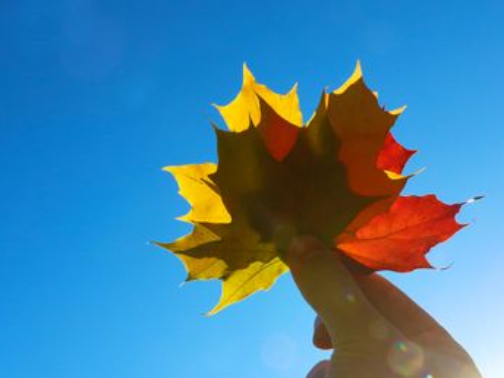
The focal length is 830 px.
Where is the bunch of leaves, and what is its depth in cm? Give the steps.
Location: (302, 189)
Opposite edges: (188, 201), (460, 204)
Apparent size = √((460 - 188)² + (204 - 201)²) = 272 px
Actual size ≈ 15.5 cm
Depth = focal length × actual size / apparent size = 830 × 15.5 / 272 = 47.3 cm
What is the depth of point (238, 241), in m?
0.487
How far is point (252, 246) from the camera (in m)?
0.490
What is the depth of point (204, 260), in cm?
49.9
